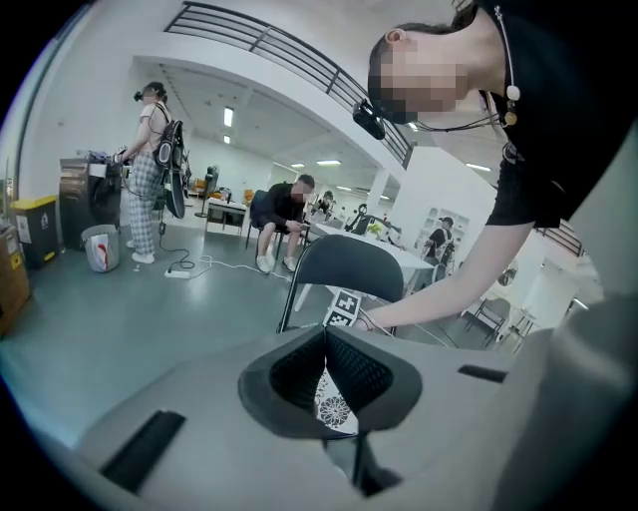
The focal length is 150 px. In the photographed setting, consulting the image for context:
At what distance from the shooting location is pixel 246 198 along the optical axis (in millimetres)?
5823

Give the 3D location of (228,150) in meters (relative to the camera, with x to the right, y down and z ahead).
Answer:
(-3.626, -4.044, 4.684)

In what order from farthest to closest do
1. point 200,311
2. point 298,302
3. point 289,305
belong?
point 298,302 > point 200,311 > point 289,305

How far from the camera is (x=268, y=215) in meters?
1.471

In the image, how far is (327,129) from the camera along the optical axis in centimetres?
281.9

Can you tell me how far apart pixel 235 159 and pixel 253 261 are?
5.697 metres

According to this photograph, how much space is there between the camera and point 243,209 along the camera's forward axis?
2118 millimetres

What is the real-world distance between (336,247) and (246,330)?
0.803m

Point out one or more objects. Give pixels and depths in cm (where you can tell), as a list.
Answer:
- chair (349, 266): 52.1 cm
- person stands (150, 169)

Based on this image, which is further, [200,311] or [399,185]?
[399,185]

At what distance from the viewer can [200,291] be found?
0.949 meters

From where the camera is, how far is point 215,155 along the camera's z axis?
14.767ft

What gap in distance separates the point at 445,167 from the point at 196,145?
314.32 inches

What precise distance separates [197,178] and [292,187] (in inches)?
230.89

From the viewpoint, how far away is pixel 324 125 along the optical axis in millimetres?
2260

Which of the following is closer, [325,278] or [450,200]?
[325,278]

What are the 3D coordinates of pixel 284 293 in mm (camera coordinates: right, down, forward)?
(-341, 380, 1353)

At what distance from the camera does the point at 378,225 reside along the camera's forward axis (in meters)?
1.082
